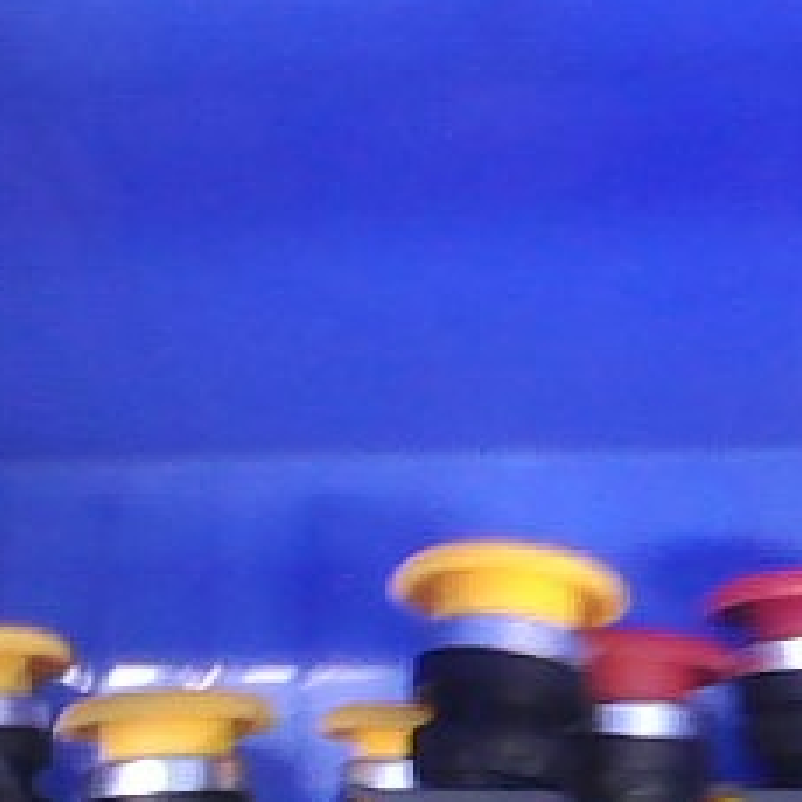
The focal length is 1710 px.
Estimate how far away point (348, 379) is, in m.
0.314
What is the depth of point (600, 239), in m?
0.270
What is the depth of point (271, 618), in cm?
33.5
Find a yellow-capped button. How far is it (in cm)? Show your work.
Pixel: (155, 719)
Endpoints: (57, 730), (270, 717)
Apparent size = √((270 − 57)² + (730 − 717)²) = 213 px
Physical size ≈ 3.6 cm
Distance from the camera = focal length × physical size / apparent size = 1710 × 3.6 / 213 = 28.9 cm
